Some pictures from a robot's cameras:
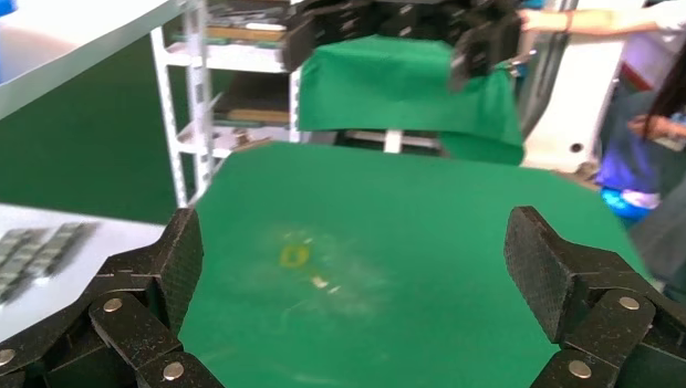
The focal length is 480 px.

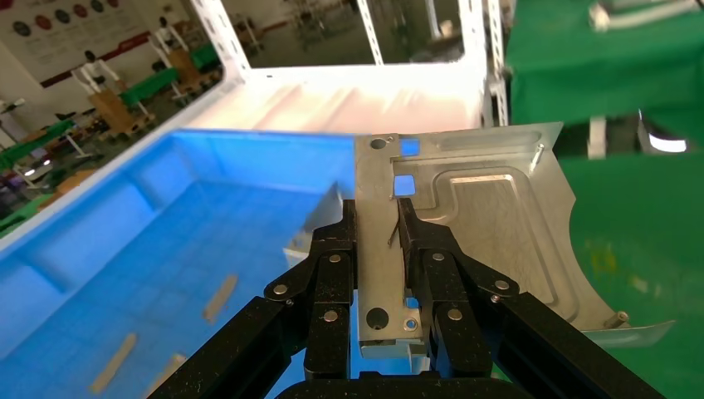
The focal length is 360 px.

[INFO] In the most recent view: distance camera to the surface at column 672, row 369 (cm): 41.3
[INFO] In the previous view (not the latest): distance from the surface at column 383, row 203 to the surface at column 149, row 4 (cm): 39.8
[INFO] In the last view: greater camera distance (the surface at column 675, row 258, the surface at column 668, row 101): surface at column 668, row 101
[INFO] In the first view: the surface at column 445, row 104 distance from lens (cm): 142.6
